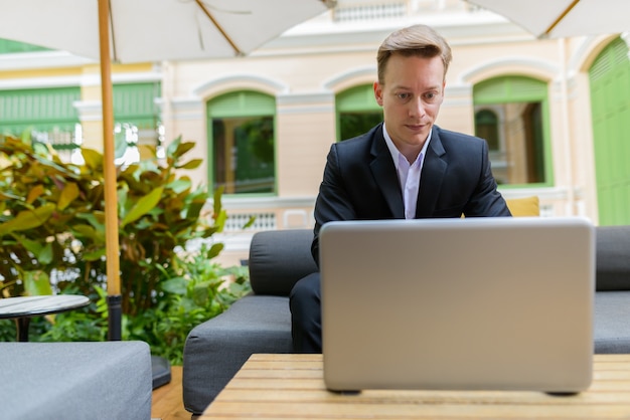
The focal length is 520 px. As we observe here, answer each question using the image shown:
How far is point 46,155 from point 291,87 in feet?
15.2

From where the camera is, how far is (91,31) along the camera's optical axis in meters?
2.63

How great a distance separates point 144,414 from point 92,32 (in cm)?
204

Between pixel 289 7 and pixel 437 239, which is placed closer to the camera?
pixel 437 239

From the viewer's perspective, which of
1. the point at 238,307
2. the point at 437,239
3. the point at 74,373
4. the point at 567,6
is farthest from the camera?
the point at 567,6

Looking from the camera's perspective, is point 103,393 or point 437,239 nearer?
point 437,239

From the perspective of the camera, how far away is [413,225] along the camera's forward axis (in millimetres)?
778

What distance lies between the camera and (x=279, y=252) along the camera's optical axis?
243 centimetres

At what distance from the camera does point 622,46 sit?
5.48 meters

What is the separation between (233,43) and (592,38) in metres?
4.71

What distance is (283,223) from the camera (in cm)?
705

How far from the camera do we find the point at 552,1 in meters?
2.74

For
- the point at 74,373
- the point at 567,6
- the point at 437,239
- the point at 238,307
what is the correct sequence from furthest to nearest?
the point at 567,6
the point at 238,307
the point at 74,373
the point at 437,239

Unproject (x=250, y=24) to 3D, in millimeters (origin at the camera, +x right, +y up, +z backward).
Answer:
(-353, 1010, -2844)

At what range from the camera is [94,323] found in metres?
2.88

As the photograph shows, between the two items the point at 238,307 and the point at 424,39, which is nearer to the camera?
the point at 424,39

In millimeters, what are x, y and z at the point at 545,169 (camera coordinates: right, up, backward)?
(3109, 549, -7039)

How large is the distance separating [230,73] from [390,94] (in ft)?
20.5

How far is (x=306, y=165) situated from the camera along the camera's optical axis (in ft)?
23.5

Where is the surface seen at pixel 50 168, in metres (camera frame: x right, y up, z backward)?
(-1.37, 0.22, -2.72)

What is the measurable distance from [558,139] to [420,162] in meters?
6.23

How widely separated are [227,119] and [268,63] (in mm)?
952

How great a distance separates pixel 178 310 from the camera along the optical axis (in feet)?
9.55
